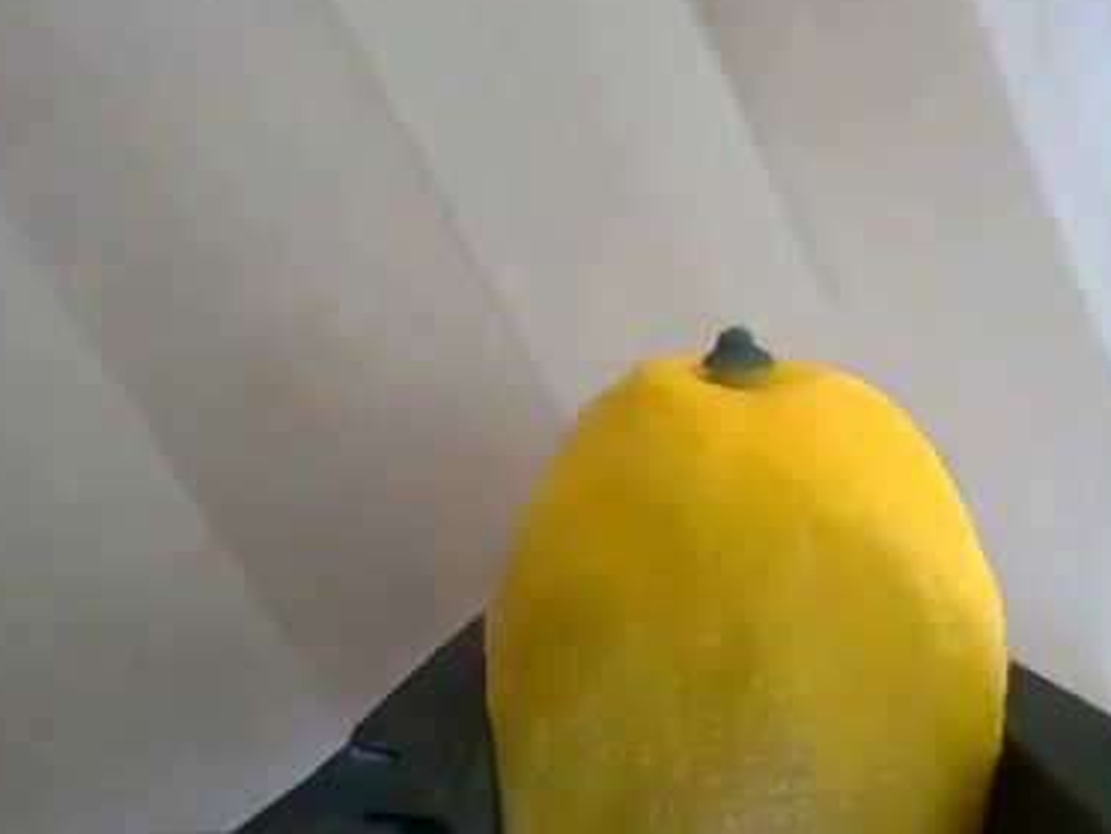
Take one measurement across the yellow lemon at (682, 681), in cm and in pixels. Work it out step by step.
Actual size ≈ 4.2 cm
Endpoints: (488, 689), (1003, 670)
Size in pixels = sqrt((1003 - 488)^2 + (689 - 670)^2) = 515 px
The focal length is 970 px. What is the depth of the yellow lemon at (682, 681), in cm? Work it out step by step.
Distance from the camera = focal length * actual size / size in pixels = 970 * 4.2 / 515 = 7.9 cm
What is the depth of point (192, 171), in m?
0.117
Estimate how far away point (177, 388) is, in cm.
11.9
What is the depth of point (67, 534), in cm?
11.6
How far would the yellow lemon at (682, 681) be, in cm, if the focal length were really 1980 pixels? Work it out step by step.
Distance from the camera = focal length * actual size / size in pixels = 1980 * 4.2 / 515 = 16.1 cm
